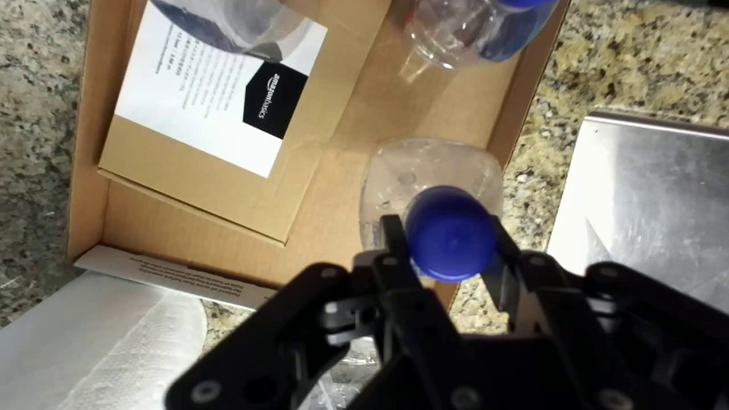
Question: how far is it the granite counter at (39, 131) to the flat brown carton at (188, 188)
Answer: 14.1cm

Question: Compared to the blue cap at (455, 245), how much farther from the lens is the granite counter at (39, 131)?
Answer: 21.6cm

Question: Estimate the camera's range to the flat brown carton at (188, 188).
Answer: 35.8cm

